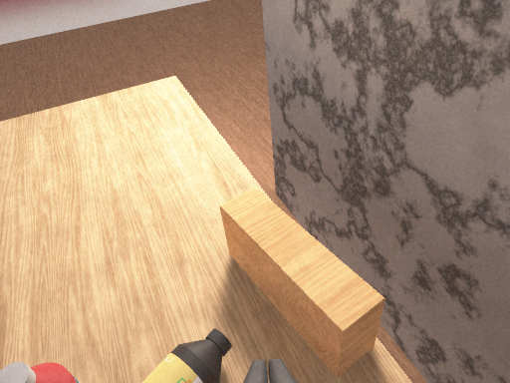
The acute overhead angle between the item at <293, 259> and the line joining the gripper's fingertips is 57 degrees.
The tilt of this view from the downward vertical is 50 degrees.
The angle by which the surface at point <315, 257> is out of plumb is 90 degrees.
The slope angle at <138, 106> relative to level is 0 degrees.
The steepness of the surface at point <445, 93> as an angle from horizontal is 90 degrees.
